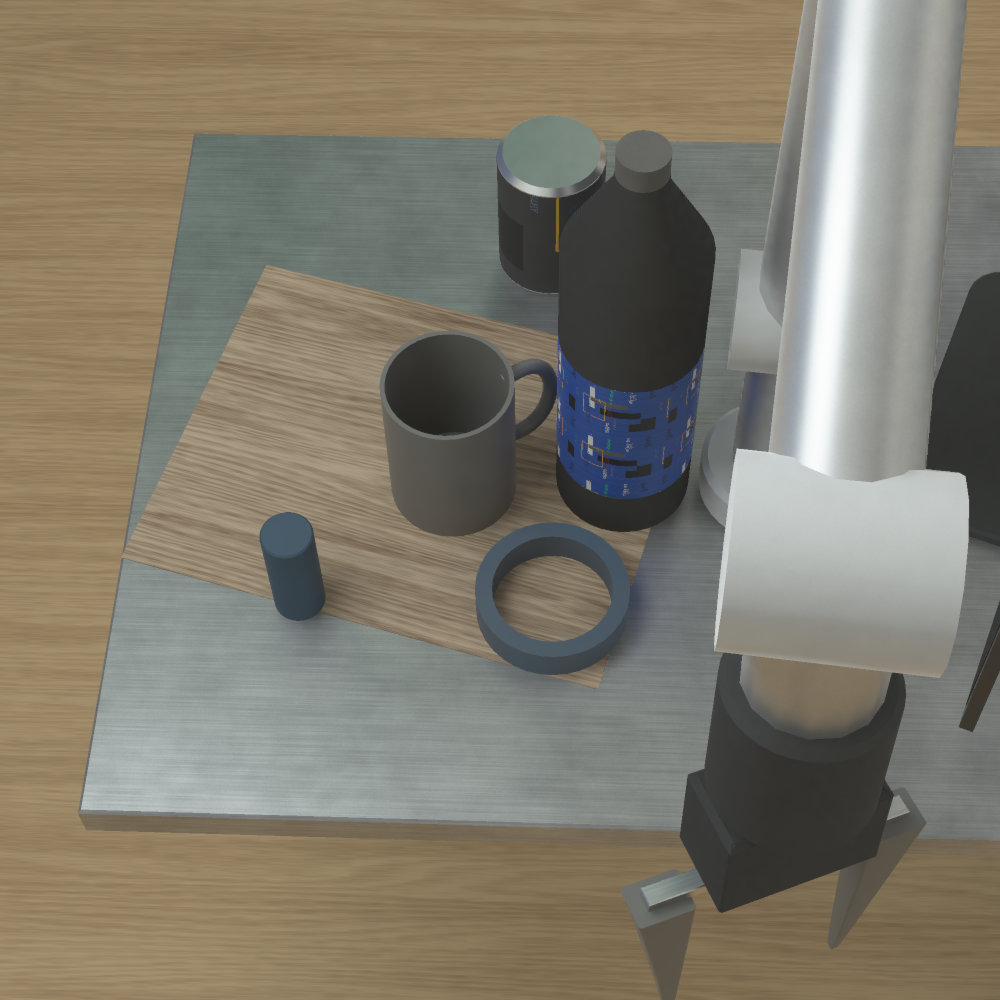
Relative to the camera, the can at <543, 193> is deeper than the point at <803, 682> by 58.2 centimeters.
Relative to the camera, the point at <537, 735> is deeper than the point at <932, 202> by 49.0 centimeters.
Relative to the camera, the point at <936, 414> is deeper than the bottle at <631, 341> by 20.6 centimeters.
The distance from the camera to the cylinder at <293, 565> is 114.1 centimeters.
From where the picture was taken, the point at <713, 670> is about 117.6 centimeters away.
